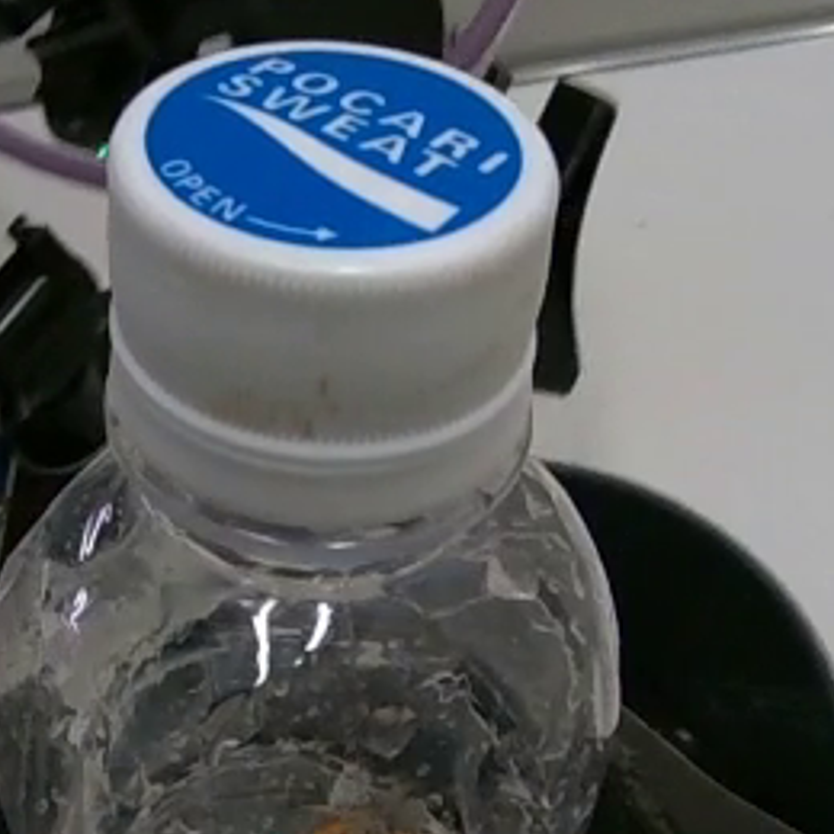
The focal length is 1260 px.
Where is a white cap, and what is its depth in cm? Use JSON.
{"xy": [335, 210], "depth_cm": 8.0}
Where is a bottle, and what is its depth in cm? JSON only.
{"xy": [306, 707], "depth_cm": 9.7}
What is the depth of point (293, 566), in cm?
9.4
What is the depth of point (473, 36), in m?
0.36
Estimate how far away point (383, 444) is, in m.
0.09
